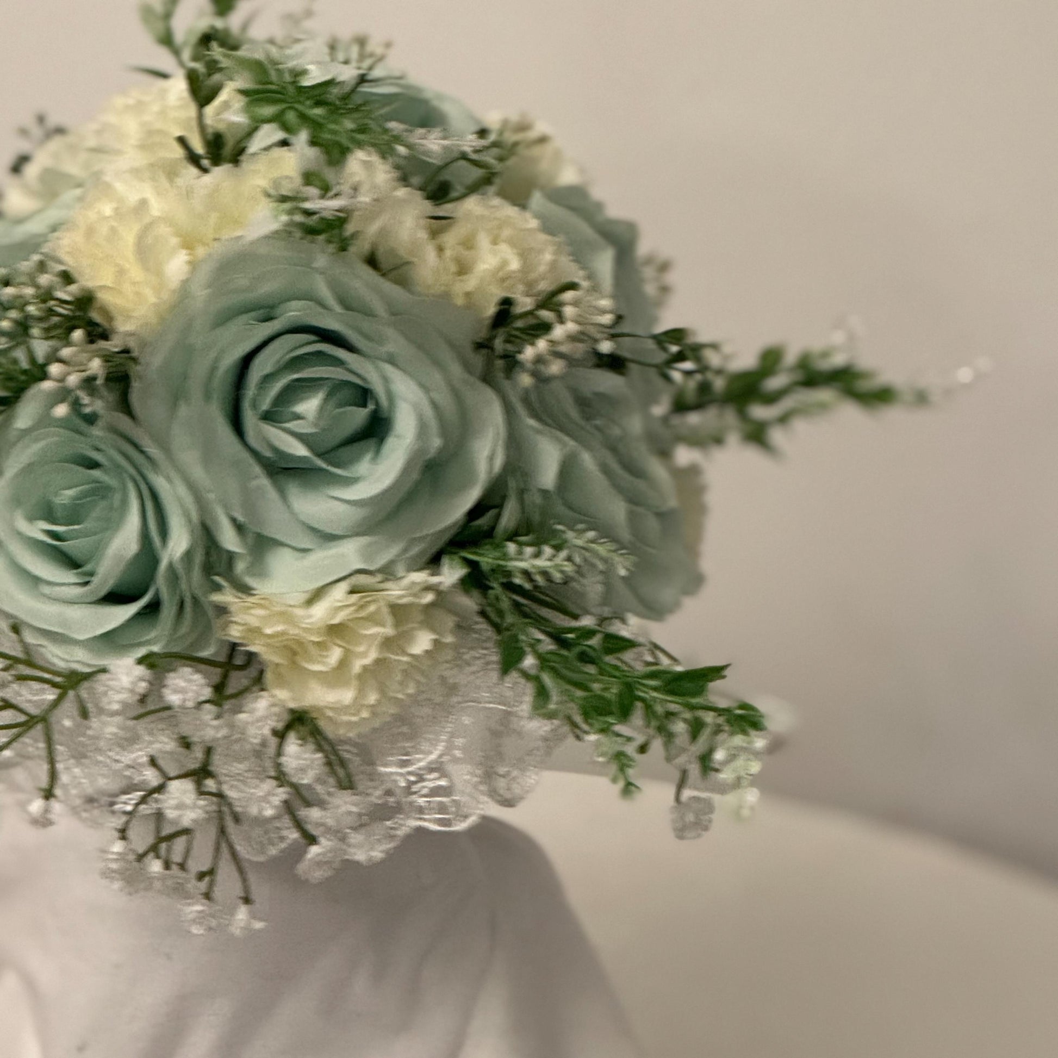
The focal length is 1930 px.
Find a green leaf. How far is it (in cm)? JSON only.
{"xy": [692, 680], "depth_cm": 43.0}
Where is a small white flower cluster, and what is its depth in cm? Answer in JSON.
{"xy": [568, 334], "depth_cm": 44.9}
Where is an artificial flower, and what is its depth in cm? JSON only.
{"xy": [317, 412], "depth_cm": 42.7}
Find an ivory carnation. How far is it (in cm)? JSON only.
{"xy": [347, 642], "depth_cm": 43.5}
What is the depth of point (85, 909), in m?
0.513
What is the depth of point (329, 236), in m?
0.435
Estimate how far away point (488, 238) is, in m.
0.458
